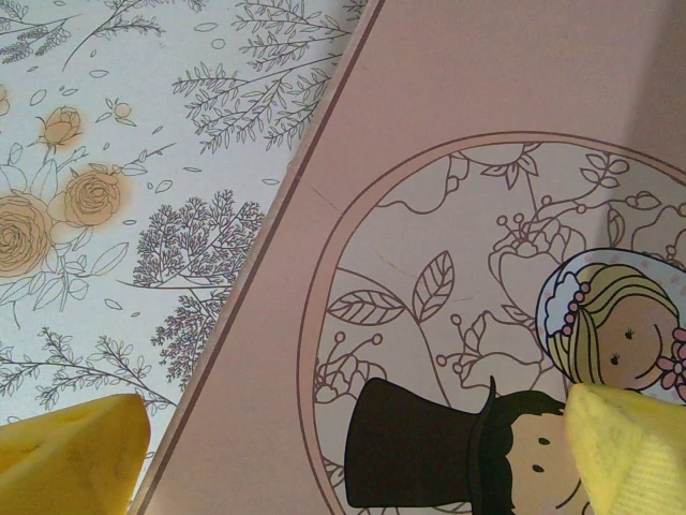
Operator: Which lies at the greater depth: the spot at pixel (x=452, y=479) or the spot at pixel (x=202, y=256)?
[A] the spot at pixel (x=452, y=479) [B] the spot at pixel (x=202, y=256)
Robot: B
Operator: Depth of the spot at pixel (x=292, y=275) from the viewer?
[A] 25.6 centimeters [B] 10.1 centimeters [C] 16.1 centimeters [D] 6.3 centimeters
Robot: B
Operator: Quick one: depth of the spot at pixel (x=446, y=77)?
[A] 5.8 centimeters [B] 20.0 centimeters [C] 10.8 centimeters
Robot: C
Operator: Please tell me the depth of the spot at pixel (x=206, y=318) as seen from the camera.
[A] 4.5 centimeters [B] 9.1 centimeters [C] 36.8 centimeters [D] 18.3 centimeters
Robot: D
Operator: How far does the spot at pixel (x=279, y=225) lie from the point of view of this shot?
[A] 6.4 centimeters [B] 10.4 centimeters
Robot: B
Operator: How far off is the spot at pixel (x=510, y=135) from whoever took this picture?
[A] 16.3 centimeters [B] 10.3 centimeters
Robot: B
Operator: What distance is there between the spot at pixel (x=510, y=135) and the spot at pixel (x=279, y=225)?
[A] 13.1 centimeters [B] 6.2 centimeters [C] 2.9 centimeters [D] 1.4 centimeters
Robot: B
